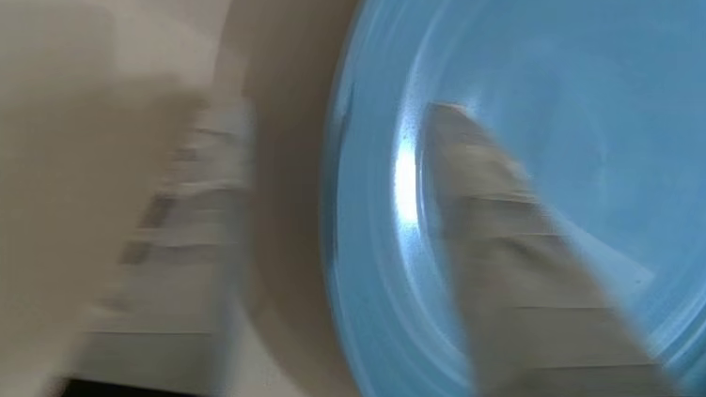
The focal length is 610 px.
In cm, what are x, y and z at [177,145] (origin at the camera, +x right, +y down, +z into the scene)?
(-4.0, -1.2, 13.6)

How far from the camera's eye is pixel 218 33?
0.135m

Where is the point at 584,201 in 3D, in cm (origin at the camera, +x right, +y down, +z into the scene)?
(7.3, 0.1, 20.4)

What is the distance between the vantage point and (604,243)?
0.687ft

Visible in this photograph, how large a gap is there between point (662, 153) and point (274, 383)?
14.8 centimetres

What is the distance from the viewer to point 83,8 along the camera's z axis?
12.0 cm

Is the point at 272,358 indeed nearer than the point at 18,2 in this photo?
No

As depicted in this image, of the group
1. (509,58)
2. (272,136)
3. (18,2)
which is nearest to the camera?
(18,2)

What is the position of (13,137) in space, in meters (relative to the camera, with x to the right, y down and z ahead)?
(-0.071, -0.013, 0.120)

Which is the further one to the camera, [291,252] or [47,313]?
[291,252]

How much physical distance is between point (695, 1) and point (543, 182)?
3.14 inches

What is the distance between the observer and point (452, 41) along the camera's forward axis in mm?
169

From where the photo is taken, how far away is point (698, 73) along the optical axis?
214 mm

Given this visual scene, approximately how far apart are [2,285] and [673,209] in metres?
0.208

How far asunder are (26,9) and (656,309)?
0.213m

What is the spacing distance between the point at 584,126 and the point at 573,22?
3.3 cm

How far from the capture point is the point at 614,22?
0.642 feet

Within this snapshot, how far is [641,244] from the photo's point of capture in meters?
0.217

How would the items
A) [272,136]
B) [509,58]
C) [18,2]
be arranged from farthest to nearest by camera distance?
[509,58]
[272,136]
[18,2]

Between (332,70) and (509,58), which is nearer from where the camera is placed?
(332,70)

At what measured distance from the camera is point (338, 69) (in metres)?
0.144

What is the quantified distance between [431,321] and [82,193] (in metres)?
0.099

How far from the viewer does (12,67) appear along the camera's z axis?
0.383ft
